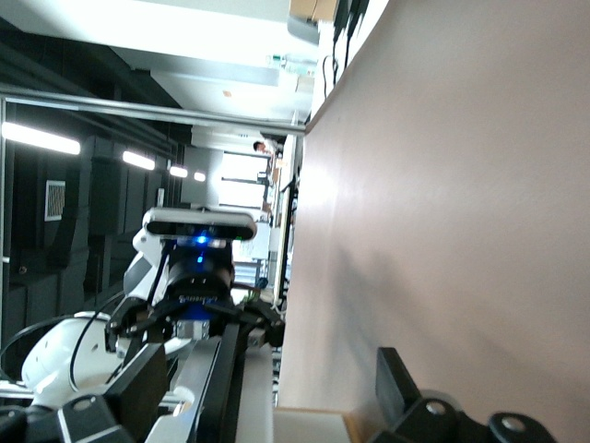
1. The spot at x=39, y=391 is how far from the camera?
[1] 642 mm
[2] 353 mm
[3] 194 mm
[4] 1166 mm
[1]
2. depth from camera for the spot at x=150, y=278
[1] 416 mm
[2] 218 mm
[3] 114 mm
[1]
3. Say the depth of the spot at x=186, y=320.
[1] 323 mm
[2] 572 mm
[1]
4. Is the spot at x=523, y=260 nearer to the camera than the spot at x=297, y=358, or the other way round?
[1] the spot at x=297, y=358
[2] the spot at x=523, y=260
[2]
